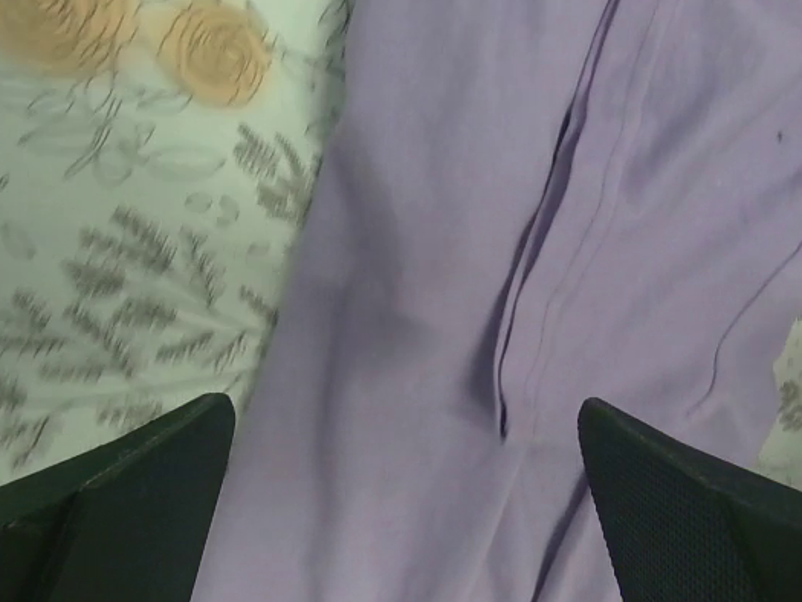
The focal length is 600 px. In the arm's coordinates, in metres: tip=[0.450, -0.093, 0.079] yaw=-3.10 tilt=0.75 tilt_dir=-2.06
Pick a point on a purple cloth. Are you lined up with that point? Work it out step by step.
Purple cloth: pixel (407, 550)
Where the gripper would land if it went straight down: (327, 353)
Error right in the picture ≈ 0.031 m
Error up in the picture ≈ -0.085 m
Picture right, in the arm's axes = (cos(yaw), sin(yaw)) = (cos(-3.10), sin(-3.10)) = (-0.999, -0.042)
Picture up, in the arm's axes = (-sin(yaw), cos(yaw)) = (0.042, -0.999)
Move = error right × picture right + error up × picture up = 0.031 × (-0.999, -0.042) + (-0.085) × (0.042, -0.999) = (-0.035, 0.084) m
Target = tip + move = (0.450, -0.093) + (-0.035, 0.084) = (0.415, -0.009) m
Length of the move = √((-0.035)² + 0.084²) = 0.091 m
Lined up (within 0.02 m)? 0.091 ≥ 0.02, so no
